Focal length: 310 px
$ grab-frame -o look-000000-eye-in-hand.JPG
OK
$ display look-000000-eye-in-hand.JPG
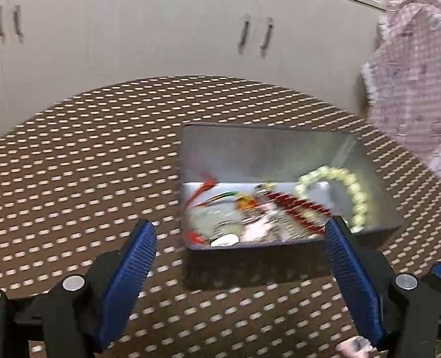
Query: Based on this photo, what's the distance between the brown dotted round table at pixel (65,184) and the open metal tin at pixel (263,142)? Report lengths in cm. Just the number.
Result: 16.2
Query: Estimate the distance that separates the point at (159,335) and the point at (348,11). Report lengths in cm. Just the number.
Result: 91.9
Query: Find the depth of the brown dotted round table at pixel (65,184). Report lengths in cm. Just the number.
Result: 22.9
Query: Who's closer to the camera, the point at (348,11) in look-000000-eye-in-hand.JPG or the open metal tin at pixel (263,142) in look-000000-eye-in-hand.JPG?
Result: open metal tin at pixel (263,142) in look-000000-eye-in-hand.JPG
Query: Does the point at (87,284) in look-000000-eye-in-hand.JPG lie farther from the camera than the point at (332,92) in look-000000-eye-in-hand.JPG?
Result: Nope
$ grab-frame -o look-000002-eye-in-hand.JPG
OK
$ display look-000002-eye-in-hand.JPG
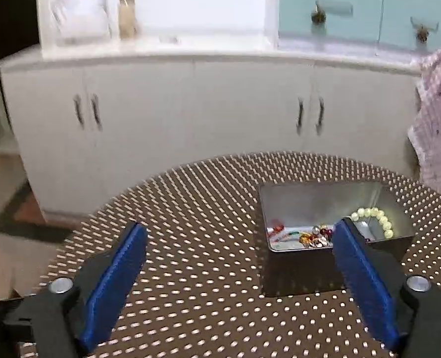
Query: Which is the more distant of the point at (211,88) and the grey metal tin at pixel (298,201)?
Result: point at (211,88)
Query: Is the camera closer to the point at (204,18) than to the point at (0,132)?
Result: Yep
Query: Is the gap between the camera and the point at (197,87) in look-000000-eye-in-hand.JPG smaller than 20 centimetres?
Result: Nope
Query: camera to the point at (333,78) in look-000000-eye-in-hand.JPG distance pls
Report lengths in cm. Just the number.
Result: 92.7
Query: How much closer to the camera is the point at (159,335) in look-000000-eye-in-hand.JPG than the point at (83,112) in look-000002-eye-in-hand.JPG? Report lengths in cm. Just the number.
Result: 80.0
